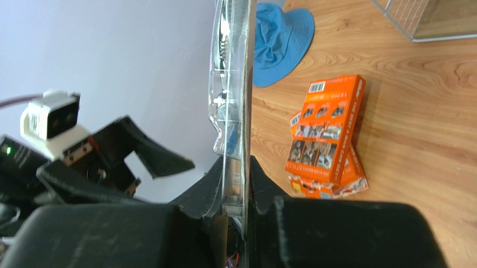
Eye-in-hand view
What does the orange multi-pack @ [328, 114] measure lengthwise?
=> around 178 millimetres
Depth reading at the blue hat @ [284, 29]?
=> around 569 millimetres
